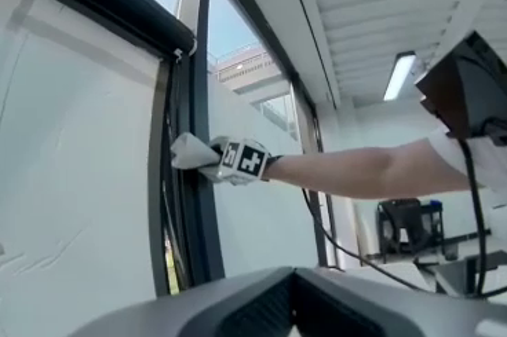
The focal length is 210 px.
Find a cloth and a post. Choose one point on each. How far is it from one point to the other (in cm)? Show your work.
Cloth: pixel (194, 153), depth ≈ 39.6 cm
Post: pixel (197, 229), depth ≈ 40.5 cm
Difference across the image ≈ 15.7 cm
Depth difference = 40.5 - 39.6 = 0.9 cm
Distance = √(difference across the image² + depth difference²) = √(15.7² + 0.9²) = 15.7 cm
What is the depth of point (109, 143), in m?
0.341
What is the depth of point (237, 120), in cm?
77.8
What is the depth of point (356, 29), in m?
1.515
